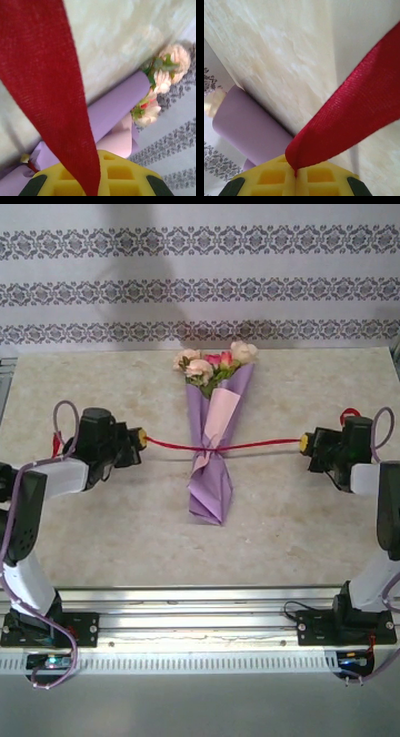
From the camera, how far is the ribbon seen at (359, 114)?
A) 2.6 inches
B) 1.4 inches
A

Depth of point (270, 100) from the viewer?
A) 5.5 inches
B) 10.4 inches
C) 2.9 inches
B

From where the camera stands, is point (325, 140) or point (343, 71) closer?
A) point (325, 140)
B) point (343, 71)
A

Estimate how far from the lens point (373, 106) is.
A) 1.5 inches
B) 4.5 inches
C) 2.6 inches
C

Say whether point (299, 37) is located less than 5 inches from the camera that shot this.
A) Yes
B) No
A

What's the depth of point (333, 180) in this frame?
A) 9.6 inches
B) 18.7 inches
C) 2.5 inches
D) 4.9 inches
C

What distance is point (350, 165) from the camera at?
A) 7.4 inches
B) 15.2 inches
A

